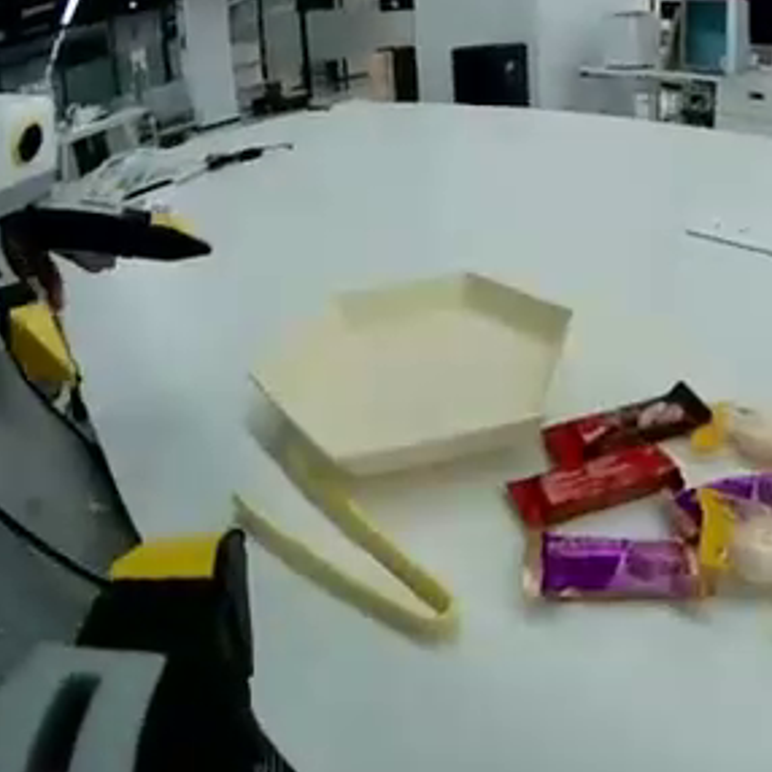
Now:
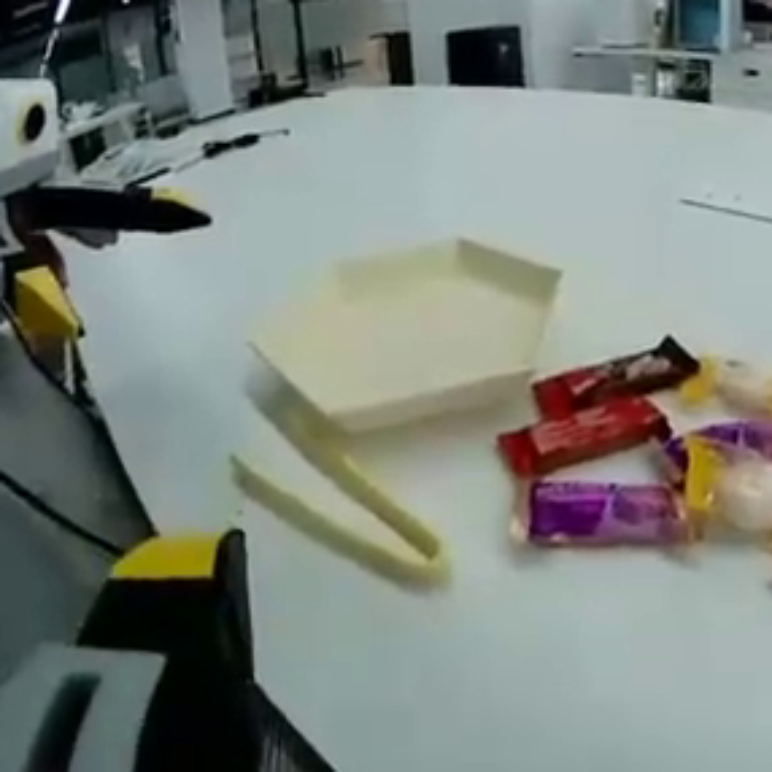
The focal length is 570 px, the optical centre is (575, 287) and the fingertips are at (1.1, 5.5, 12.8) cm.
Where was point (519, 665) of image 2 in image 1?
[529, 720]
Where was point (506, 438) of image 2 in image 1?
[515, 486]
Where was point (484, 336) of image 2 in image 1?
[492, 377]
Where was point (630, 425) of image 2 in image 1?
[642, 475]
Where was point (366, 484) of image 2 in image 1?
[371, 530]
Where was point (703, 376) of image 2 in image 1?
[715, 424]
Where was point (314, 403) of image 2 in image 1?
[318, 445]
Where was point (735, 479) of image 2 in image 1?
[749, 534]
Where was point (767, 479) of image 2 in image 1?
out of view
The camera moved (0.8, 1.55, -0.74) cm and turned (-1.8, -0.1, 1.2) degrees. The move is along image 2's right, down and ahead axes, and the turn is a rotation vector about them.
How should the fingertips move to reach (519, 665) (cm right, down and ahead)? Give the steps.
Same point in image 1: (529, 720)
Lens distortion: too large to triangulate
Depth ≈ 18.2 cm
Right of the camera ≈ -2.1 cm
Down from the camera ≈ 14.4 cm
Offset = (right, down, depth) - fingertips = (-2.1, 14.4, 18.2) - (1.1, 5.5, 12.8) = (-3.2, 8.9, 5.4) cm
Would closing now pinch that exact spot? no
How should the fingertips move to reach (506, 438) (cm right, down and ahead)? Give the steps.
Same point in image 1: (515, 486)
Lens distortion: too large to triangulate
Depth ≈ 29.0 cm
Right of the camera ≈ -3.7 cm
Down from the camera ≈ 7.9 cm
Offset = (right, down, depth) - fingertips = (-3.7, 7.9, 29.0) - (1.1, 5.5, 12.8) = (-4.8, 2.4, 16.2) cm
Would closing now pinch that exact spot? no
